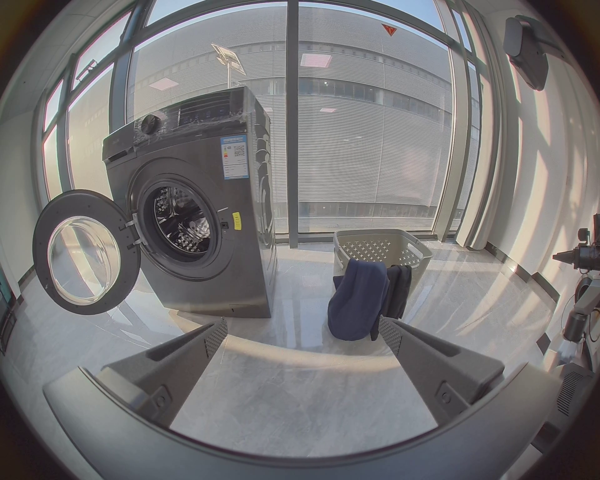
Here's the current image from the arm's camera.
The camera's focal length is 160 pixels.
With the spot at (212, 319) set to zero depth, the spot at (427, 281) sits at twenty centimetres.
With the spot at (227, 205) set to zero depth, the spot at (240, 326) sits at twenty-two centimetres.
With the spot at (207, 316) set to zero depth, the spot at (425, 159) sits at forty-three centimetres.
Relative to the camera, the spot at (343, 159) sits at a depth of one hundred eleven centimetres.
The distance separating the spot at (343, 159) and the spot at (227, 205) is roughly one hundred centimetres.
